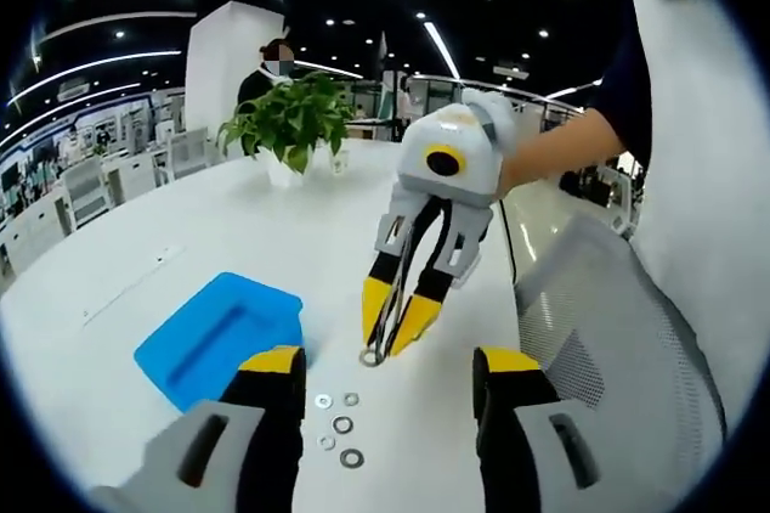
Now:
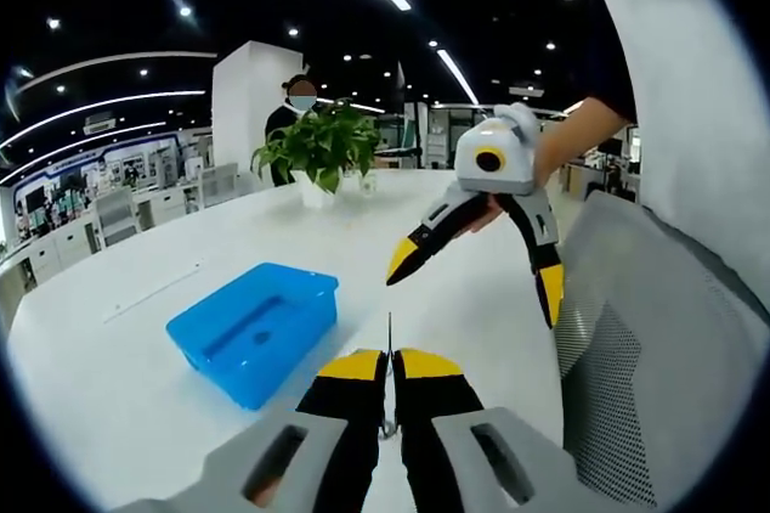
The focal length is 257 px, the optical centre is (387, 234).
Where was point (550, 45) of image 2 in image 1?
[543, 32]
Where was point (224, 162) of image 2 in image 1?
[195, 126]
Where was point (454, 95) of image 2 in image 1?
[436, 68]
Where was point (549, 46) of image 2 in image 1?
[542, 33]
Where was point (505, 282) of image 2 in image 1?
[477, 295]
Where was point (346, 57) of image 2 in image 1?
[329, 22]
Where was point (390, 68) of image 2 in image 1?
[373, 36]
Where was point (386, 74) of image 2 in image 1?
[368, 41]
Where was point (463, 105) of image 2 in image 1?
[444, 78]
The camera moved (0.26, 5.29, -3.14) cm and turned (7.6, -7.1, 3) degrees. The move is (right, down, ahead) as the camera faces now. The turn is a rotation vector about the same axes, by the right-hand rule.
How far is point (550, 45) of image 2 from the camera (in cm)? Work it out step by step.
In image 1: (543, 32)
Lens distortion: too large to triangulate
Depth ≈ 265.8 cm
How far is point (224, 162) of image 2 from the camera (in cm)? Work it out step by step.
In image 1: (195, 126)
Lens distortion: too large to triangulate
Depth ≈ 299.0 cm
